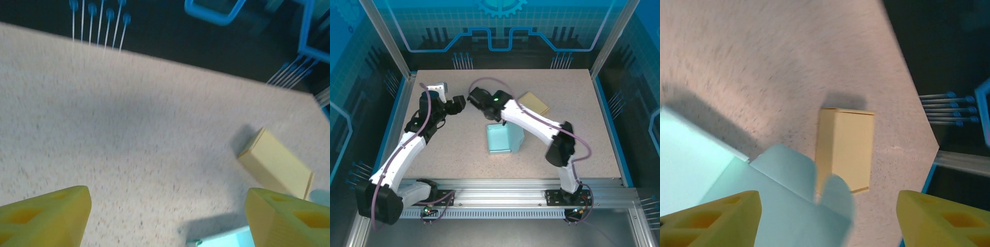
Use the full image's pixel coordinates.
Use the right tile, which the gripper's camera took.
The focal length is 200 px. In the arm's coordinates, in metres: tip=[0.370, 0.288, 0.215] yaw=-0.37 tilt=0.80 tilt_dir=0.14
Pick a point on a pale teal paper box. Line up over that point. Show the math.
Pale teal paper box: pixel (778, 175)
Spot straight below the gripper: (715, 141)
Gap right in the picture ≈ 0.038 m
Gap up in the picture ≈ -0.028 m
Picture right, in the arm's axes = (cos(yaw), sin(yaw)) = (cos(-0.37), sin(-0.37)) = (0.932, -0.362)
Picture up, in the arm's axes = (-sin(yaw), cos(yaw)) = (0.362, 0.932)
Move = gap right × picture right + gap up × picture up = 0.038 × (0.932, -0.362) + (-0.028) × (0.362, 0.932) = (0.025, -0.040) m
New position = tip + move = (0.370, 0.288) + (0.025, -0.040) = (0.395, 0.248) m
Distance to move = √(0.025² + (-0.040)²) = 0.047 m
Lined up to begin with (within 0.02 m)? 0.047 ≥ 0.02, so no
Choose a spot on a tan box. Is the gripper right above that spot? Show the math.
Tan box: pixel (853, 149)
Spot straight below the gripper: (715, 141)
Gap right in the picture ≈ 0.208 m
Gap up in the picture ≈ -0.034 m
Picture right, in the arm's axes = (cos(yaw), sin(yaw)) = (cos(-0.37), sin(-0.37)) = (0.932, -0.362)
Picture up, in the arm's axes = (-sin(yaw), cos(yaw)) = (0.362, 0.932)
Move = gap right × picture right + gap up × picture up = 0.208 × (0.932, -0.362) + (-0.034) × (0.362, 0.932) = (0.182, -0.107) m
New position = tip + move = (0.370, 0.288) + (0.182, -0.107) = (0.552, 0.181) m
Distance to move = √(0.182² + (-0.107)²) = 0.211 m
Lined up (within 0.02 m)? 0.211 ≥ 0.02, so no
